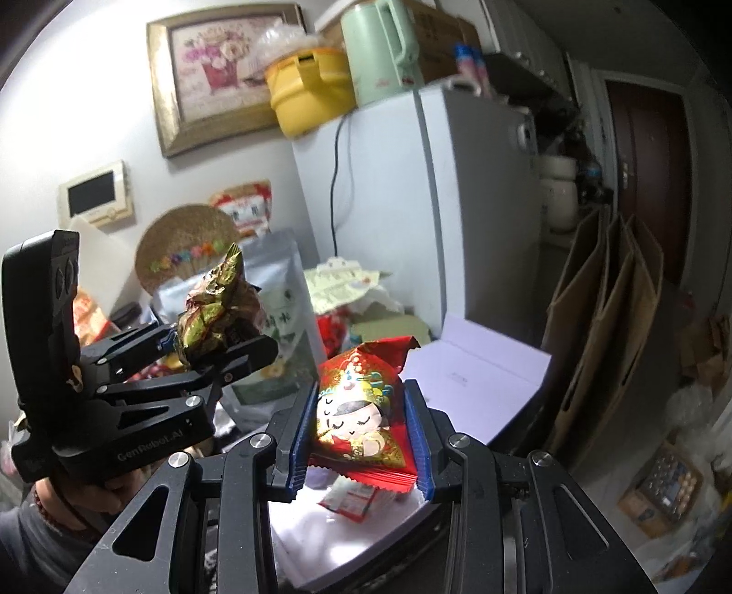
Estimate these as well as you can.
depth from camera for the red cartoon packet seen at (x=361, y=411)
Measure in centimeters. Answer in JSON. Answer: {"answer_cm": 9.4}
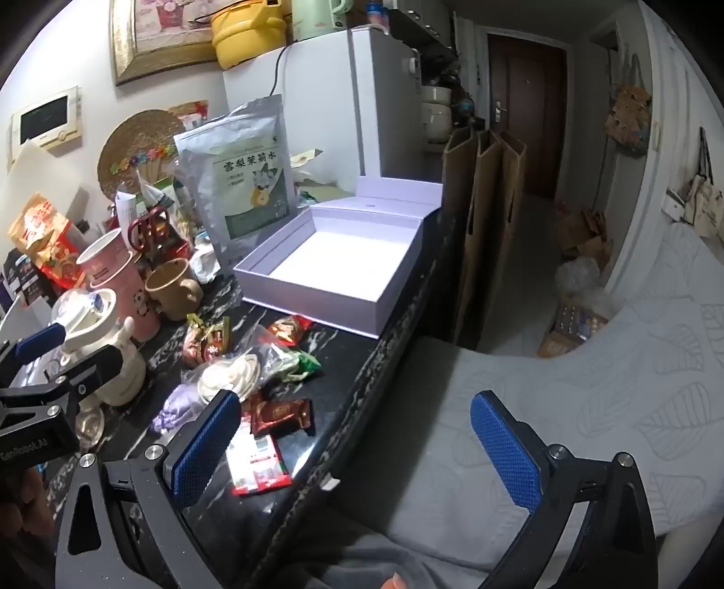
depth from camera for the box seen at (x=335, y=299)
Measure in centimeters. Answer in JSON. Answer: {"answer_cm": 31.9}
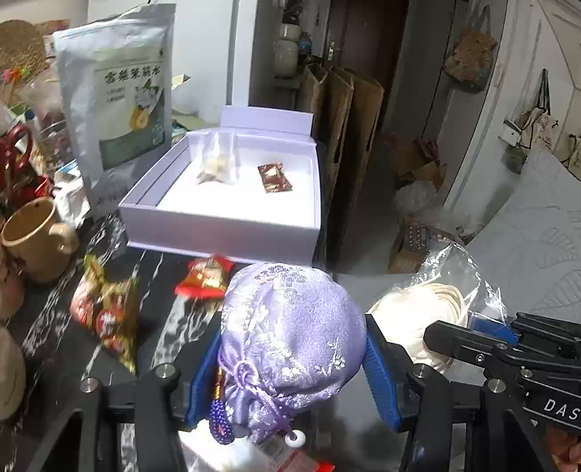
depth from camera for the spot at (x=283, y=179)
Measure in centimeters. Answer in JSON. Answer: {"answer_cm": 41.1}
